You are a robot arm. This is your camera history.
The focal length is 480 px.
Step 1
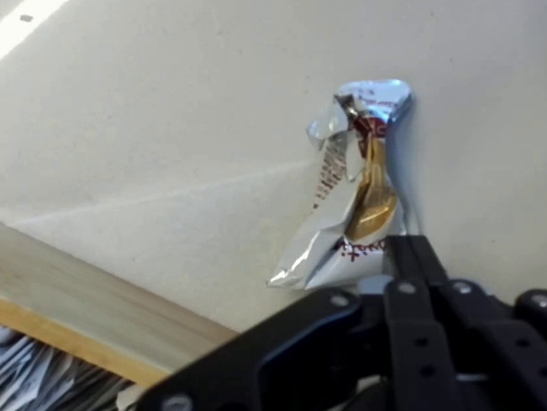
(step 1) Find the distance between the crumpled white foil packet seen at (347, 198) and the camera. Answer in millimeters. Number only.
194
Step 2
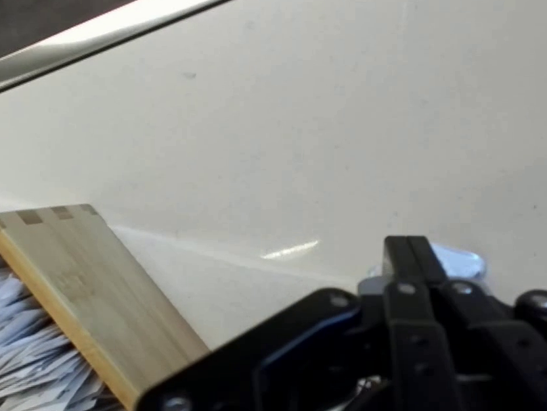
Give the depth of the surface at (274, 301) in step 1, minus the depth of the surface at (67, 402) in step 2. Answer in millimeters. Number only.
35
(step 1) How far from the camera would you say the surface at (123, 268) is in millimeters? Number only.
220
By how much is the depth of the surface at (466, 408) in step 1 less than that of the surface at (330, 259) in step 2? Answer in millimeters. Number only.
151
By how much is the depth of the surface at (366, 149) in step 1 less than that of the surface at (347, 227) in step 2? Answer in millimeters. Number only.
31
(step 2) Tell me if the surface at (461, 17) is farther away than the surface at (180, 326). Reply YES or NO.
NO
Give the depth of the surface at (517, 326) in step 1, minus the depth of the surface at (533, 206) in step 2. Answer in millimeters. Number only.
-105
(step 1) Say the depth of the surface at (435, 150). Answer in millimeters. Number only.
211
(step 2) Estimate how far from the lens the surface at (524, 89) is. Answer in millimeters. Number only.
200
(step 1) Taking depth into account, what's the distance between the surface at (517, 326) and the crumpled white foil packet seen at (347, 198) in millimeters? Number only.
102
